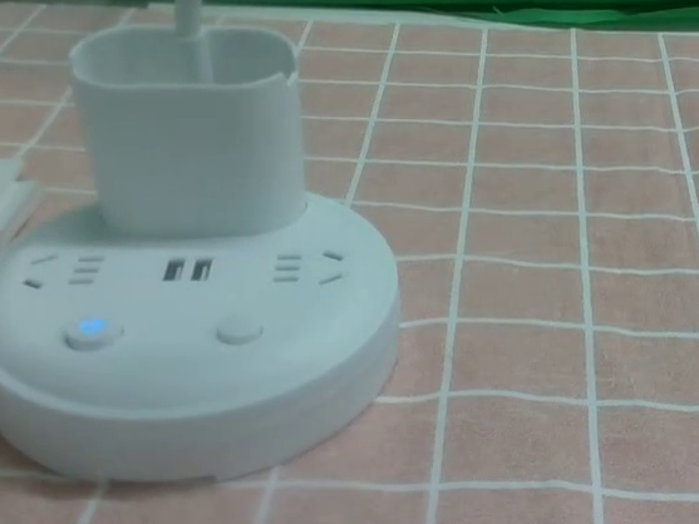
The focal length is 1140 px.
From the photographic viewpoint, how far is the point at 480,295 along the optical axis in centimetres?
40.7

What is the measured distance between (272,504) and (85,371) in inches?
2.55

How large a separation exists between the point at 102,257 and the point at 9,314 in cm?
3.5

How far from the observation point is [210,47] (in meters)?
0.388

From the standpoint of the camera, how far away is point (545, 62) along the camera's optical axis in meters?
0.573

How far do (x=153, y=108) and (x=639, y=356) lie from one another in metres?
0.175

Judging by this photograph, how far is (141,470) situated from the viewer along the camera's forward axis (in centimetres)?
33.5

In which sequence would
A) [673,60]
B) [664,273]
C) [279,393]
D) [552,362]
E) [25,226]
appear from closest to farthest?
[279,393]
[552,362]
[664,273]
[25,226]
[673,60]

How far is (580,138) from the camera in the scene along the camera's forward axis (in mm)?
503

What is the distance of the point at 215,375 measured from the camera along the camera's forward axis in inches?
13.21

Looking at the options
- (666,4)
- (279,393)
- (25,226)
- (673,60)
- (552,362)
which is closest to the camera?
(279,393)

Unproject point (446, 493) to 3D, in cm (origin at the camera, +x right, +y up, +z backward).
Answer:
(2.8, -6.7, -32.8)

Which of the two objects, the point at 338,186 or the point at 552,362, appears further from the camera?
the point at 338,186

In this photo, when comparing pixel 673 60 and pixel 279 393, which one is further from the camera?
pixel 673 60

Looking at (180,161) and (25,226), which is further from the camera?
(25,226)

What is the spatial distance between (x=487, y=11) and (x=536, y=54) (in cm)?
6.1

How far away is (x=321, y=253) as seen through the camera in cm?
38.2

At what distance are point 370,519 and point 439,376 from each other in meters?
0.064

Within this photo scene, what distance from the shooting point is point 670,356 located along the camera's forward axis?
0.372 m

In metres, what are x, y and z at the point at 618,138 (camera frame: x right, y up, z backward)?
(0.120, 0.056, -0.501)

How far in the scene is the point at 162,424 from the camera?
1.076 ft

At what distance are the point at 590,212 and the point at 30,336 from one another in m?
0.215

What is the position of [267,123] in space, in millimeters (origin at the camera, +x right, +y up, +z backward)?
(-25, 44, -374)
